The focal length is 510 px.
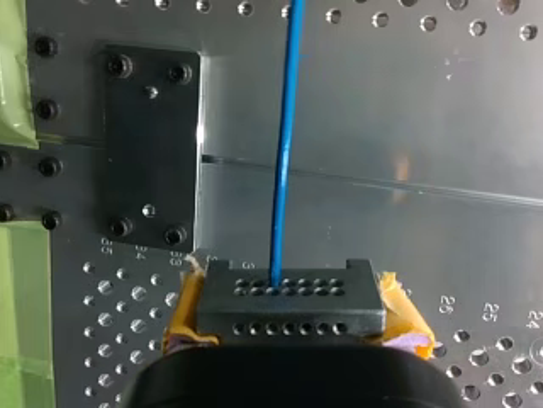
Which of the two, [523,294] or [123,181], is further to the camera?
[123,181]

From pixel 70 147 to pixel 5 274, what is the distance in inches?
3.58

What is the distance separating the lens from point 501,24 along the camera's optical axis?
0.692 ft

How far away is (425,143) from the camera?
229 millimetres

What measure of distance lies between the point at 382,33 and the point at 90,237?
182 millimetres

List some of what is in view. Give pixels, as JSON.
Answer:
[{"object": "blue cable", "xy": [285, 136]}]

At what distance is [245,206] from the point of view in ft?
0.840

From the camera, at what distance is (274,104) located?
240 mm

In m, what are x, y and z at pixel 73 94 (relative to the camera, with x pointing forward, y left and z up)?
(0.262, 0.100, 0.055)

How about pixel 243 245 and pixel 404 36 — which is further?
pixel 243 245

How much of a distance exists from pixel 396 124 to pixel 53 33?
172mm

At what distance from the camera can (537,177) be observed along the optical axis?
22.2 centimetres

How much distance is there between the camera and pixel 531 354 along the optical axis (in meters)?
0.241

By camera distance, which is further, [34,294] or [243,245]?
[34,294]

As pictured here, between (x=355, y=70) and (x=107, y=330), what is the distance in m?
0.197

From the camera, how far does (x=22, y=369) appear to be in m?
0.315

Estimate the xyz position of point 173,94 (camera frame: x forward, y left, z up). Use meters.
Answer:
(0.245, 0.046, 0.052)

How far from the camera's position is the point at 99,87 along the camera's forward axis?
0.258m
